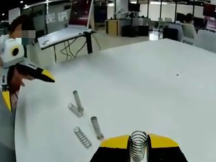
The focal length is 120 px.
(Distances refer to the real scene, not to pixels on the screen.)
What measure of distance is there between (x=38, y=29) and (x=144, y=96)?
6075 mm

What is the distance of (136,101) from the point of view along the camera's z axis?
329 mm

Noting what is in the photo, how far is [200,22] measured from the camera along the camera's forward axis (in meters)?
3.529

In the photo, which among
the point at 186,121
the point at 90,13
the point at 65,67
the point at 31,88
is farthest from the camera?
the point at 65,67

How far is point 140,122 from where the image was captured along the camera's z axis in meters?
0.263

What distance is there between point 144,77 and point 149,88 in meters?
0.073

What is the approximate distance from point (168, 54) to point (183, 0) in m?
5.587

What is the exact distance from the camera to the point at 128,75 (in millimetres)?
464

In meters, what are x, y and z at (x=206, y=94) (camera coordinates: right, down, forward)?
(0.317, 0.046, 0.306)

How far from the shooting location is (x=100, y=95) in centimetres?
36.8

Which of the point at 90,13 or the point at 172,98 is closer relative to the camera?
the point at 172,98

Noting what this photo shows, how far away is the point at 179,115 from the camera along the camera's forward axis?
0.258 meters

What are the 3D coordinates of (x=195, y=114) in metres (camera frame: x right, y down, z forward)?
(0.218, 0.088, 0.250)

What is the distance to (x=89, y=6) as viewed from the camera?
515 mm

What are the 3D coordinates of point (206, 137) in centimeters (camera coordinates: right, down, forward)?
(20.5, 12.7, 18.4)

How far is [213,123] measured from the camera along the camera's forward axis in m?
0.209

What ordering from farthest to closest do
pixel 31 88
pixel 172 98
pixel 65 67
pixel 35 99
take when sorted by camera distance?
1. pixel 65 67
2. pixel 31 88
3. pixel 35 99
4. pixel 172 98

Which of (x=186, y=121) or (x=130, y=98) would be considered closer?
(x=186, y=121)

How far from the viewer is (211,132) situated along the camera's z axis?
19.0 cm

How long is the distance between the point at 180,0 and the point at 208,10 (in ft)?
9.462

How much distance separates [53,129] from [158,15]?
6.227m

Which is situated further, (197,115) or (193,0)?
(193,0)

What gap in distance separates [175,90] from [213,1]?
208.34 inches
